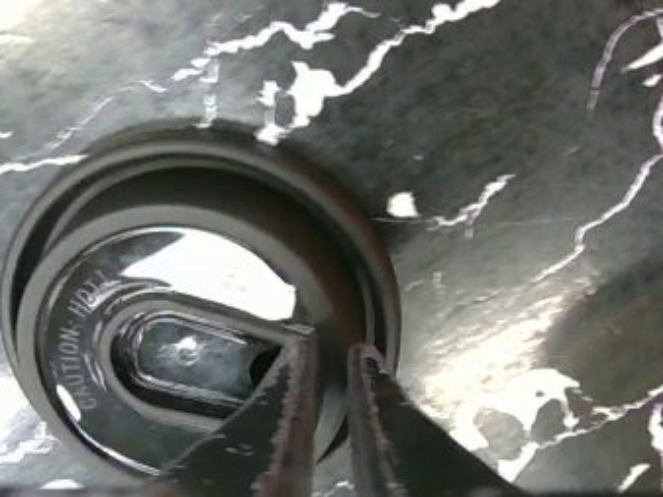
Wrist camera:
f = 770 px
distance from the surface at (161,217) to the surface at (91,124) is roughly 1.3 in
The surface at (501,165) lies at roughly 6.3 in from the camera.
From the lens, the surface at (342,358) is about 5.7 in away.
Measured from the camera, the surface at (583,270) is 6.6 in away.
In camera coordinates, the surface at (161,217) has a depth of 5.7 in.
distance from the surface at (587,38) to the surface at (548,154) is roughly 0.9 in
The estimated distance from the surface at (583,270) to the surface at (342,358) is 2.4 in.
